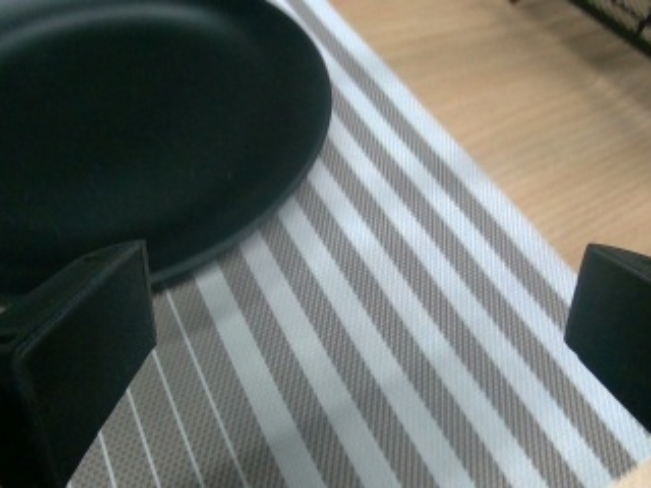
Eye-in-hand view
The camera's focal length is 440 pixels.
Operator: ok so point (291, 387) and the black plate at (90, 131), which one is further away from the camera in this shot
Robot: The black plate at (90, 131).
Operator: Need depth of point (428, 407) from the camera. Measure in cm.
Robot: 16 cm.
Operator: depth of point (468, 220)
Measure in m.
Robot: 0.21 m.
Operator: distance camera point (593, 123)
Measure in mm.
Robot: 252 mm.
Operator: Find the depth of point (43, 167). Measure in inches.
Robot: 8 in.
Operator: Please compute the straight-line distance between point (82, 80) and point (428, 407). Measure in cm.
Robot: 23 cm.
